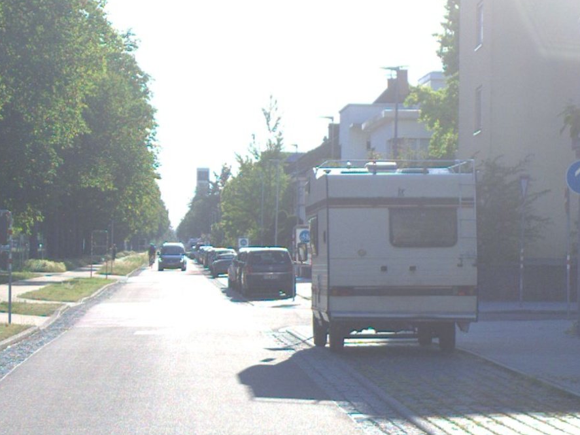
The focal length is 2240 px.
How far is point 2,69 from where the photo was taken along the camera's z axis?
64.2m

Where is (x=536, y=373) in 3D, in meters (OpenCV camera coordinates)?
(3.03, 1.92, 27.72)

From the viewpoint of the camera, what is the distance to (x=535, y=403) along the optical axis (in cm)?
2336

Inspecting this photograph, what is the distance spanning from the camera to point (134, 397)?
23.7 m

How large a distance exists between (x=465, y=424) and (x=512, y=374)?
7181 millimetres

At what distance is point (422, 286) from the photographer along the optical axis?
31.9 metres

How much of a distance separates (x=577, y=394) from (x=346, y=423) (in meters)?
4.25

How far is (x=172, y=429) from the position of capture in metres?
19.4

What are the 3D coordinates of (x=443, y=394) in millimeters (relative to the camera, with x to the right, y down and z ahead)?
(1689, 1925, 24677)

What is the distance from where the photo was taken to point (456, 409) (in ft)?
75.0

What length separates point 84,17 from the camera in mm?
66031

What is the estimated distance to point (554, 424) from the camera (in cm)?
2061

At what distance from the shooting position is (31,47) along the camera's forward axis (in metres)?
64.4

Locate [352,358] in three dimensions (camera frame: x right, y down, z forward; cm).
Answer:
(89, 201, 3230)
